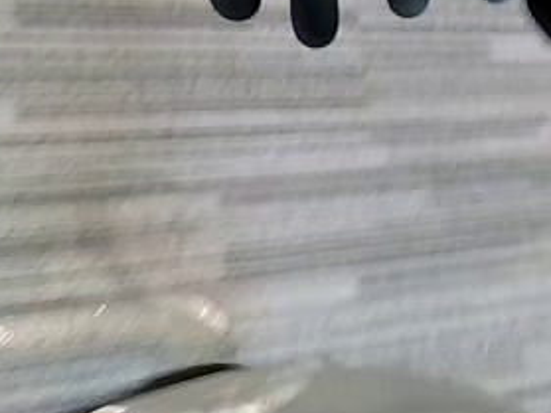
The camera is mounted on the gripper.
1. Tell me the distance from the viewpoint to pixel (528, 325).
Roughly 65.2 cm
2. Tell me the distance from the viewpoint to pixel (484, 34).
Roughly 70.8 cm
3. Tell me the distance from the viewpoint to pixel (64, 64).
Roughly 60.8 cm
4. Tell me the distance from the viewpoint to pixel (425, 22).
Roughly 69.4 cm
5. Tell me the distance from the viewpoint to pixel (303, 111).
Roughly 64.5 cm
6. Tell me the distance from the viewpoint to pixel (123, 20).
Roughly 62.5 cm
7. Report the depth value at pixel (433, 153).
Roughly 66.7 cm
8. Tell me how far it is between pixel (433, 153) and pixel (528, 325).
Roughly 22.1 cm
